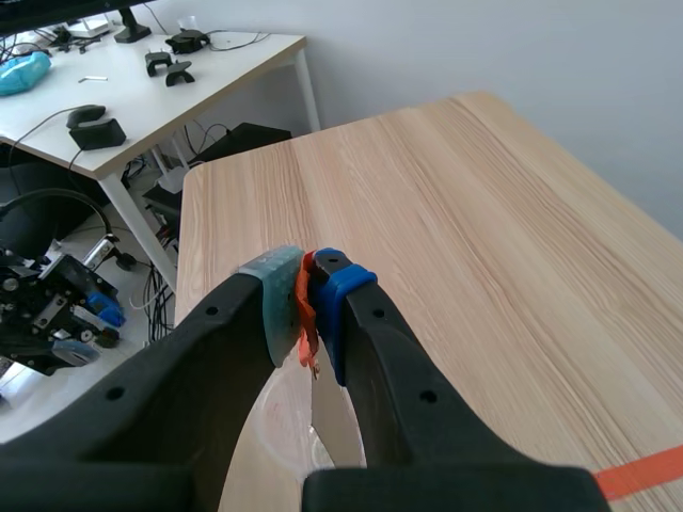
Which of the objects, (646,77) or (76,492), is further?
(646,77)

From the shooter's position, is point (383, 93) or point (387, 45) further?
point (383, 93)

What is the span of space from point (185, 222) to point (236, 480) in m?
0.410

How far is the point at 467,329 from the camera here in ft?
1.464

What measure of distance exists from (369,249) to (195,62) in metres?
0.949

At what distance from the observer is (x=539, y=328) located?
43.2 cm

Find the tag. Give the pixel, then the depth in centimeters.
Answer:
[304,312], 11.7 centimeters

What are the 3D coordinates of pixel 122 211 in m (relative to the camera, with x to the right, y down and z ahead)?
(-0.495, -0.092, 0.907)

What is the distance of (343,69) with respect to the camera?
3.885 feet

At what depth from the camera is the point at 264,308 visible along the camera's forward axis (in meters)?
0.103

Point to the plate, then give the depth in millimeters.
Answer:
(287, 418), 408 millimeters

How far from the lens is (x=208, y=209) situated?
26.38 inches

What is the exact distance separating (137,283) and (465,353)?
5.092 feet

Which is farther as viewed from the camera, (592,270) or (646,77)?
(646,77)

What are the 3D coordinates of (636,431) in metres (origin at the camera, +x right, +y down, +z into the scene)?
(0.245, 0.151, 0.350)

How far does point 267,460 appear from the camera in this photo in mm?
383

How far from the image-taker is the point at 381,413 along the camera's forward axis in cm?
7.1

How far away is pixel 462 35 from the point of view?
3.044 feet

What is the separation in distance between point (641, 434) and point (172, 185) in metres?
1.212
